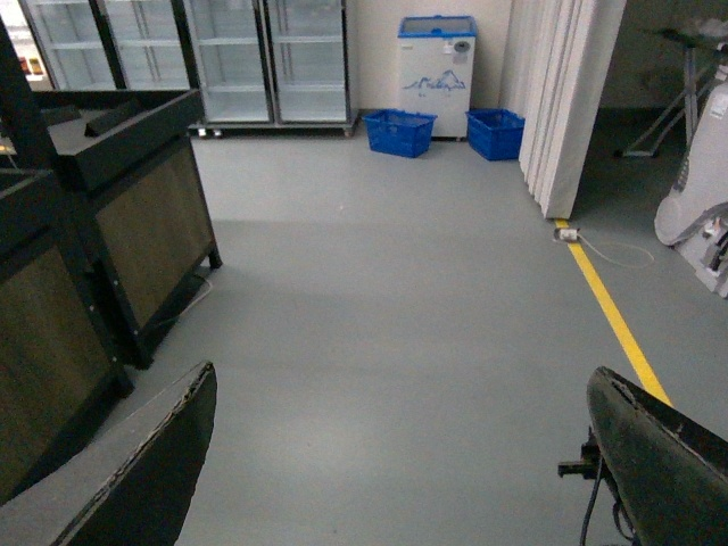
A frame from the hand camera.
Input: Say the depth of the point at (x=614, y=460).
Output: ~90mm
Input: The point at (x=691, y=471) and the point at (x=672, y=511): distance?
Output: ~10mm
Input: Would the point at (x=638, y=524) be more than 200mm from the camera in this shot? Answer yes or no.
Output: no
